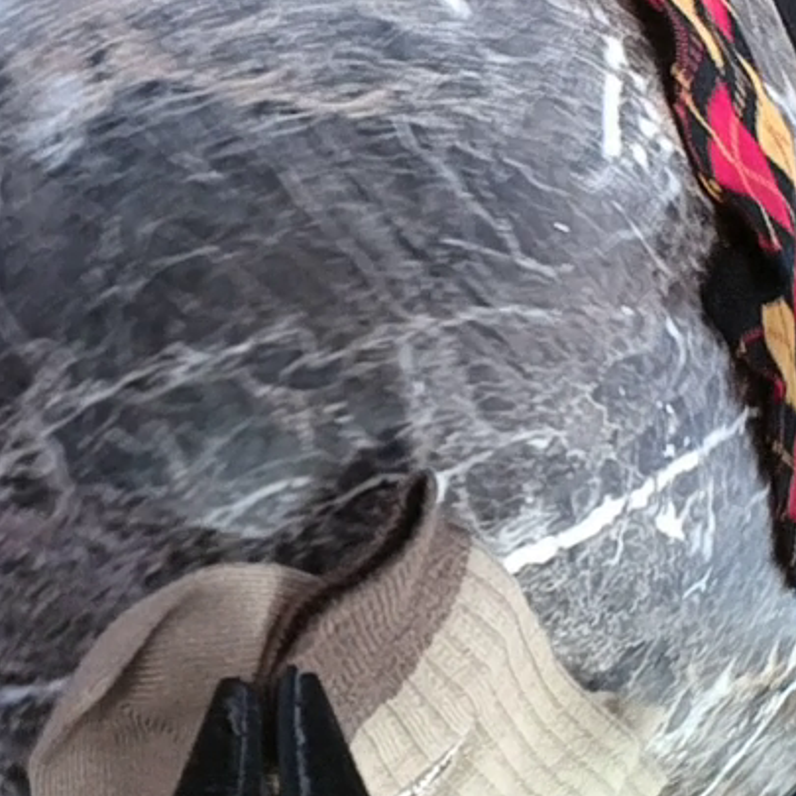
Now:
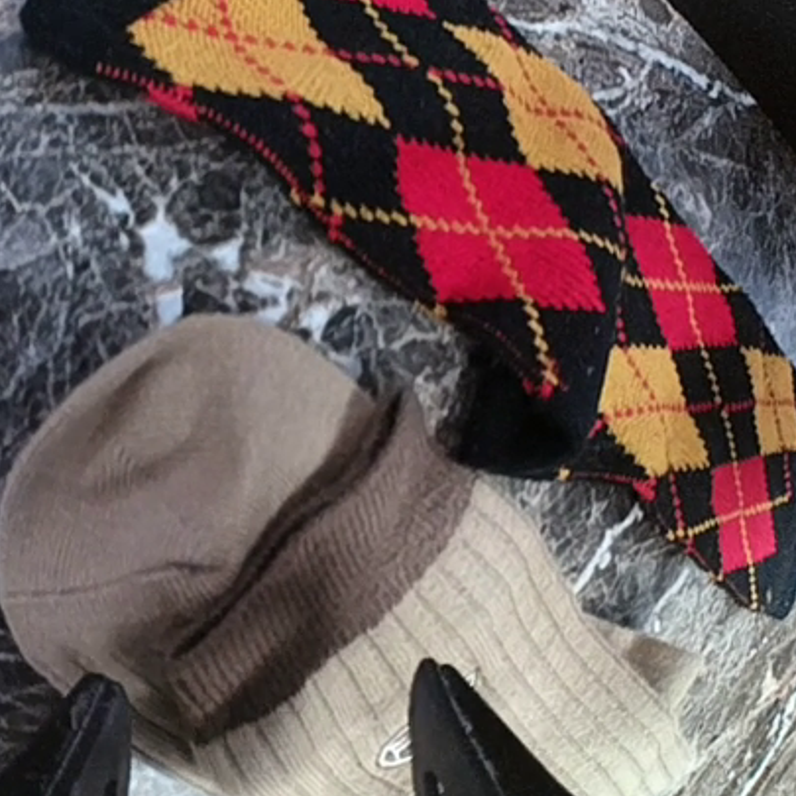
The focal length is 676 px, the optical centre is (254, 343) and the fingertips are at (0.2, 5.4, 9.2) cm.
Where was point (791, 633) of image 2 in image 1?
[791, 629]
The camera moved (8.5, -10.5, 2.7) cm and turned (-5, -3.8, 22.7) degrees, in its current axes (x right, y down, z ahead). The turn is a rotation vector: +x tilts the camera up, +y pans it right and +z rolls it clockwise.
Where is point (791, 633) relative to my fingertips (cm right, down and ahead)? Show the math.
In image 1: (791, 629)
Lens distortion: too large to triangulate
Estimated depth ~ 18.2 cm
Right of the camera ~ 20.3 cm
Down from the camera ~ 11.0 cm
Offset = (right, down, depth) - fingertips = (20.3, 11.0, 18.2) - (0.2, 5.4, 9.2) = (20.1, 5.6, 9.0) cm
Between the fingers? no
